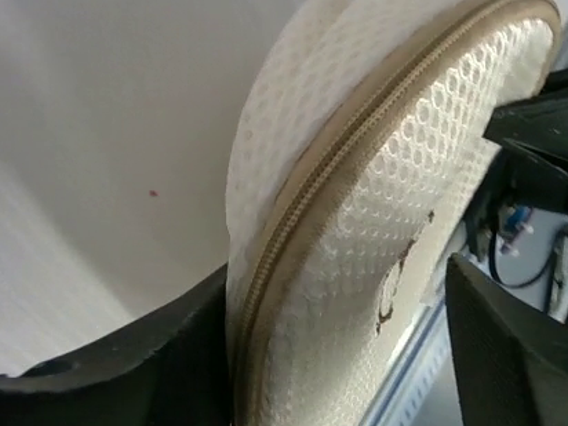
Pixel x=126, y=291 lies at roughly 214 mm from the camera.
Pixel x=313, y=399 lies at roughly 133 mm from the camera.
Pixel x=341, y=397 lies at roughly 153 mm from the camera.
